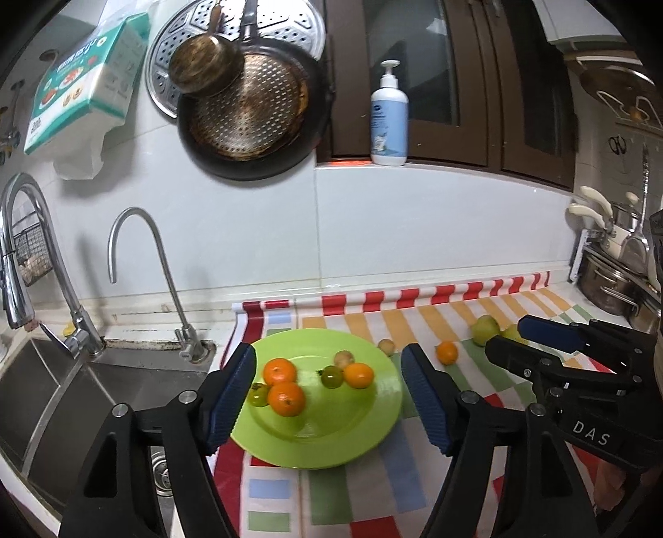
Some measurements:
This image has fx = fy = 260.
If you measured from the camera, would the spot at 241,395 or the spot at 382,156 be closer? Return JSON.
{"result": "spot at 241,395"}
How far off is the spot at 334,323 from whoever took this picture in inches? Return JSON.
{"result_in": 16.9}
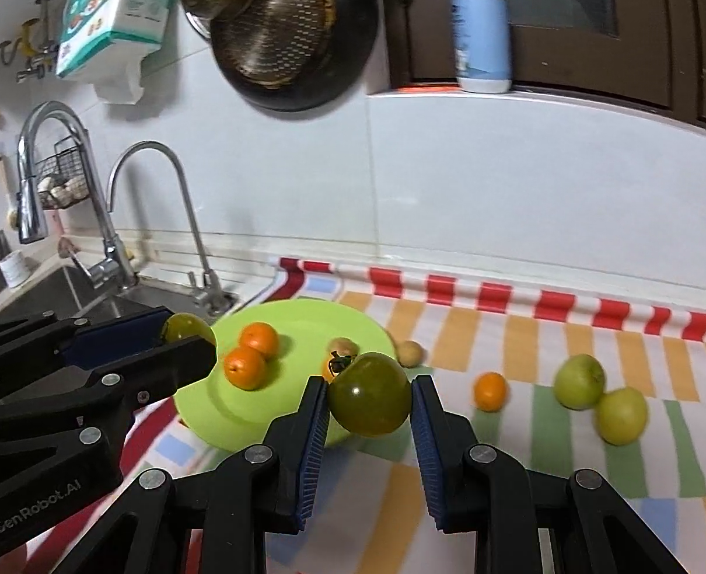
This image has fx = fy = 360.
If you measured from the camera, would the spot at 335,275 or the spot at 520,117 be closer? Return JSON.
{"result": "spot at 520,117"}
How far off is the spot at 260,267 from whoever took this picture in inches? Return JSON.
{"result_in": 21.6}
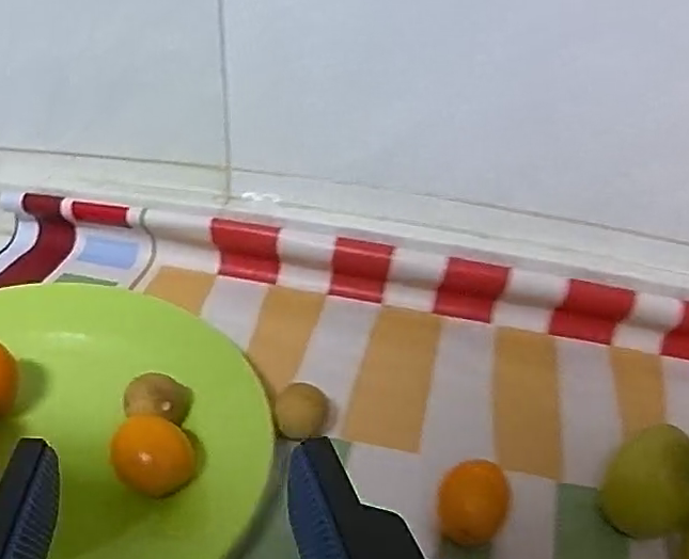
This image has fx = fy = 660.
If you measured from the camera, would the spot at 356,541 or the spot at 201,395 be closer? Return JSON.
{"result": "spot at 356,541"}
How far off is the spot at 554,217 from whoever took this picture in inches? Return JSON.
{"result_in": 14.7}
